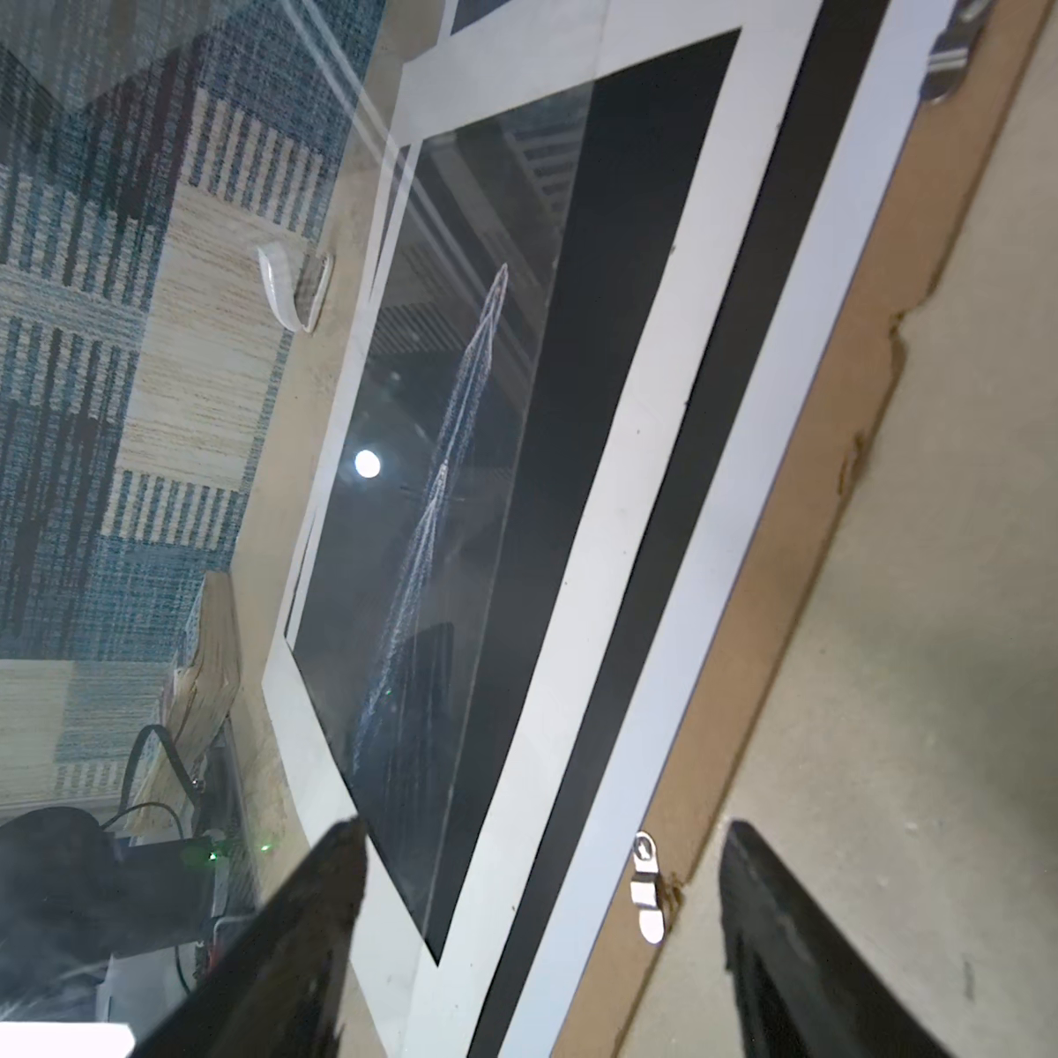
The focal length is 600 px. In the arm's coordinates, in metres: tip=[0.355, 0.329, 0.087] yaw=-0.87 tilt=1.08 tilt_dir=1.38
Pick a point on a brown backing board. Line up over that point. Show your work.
Brown backing board: pixel (758, 596)
Spot straight below the gripper: (758, 815)
Gap right in the picture ≈ 0.006 m
Gap up in the picture ≈ 0.046 m
Picture right, in the arm's axes = (cos(yaw), sin(yaw)) = (cos(-0.87), sin(-0.87)) = (0.645, -0.764)
Picture up, in the arm's axes = (-sin(yaw), cos(yaw)) = (0.764, 0.645)
Move = gap right · picture right + gap up · picture up = 0.006 · (0.645, -0.764) + 0.046 · (0.764, 0.645) = (0.039, 0.025) m
New position = tip + move = (0.355, 0.329) + (0.039, 0.025) = (0.394, 0.354) m
Length of the move = √(0.039² + 0.025²) = 0.046 m
Lined up before moving (within 0.02 m)? 0.046 ≥ 0.02, so no
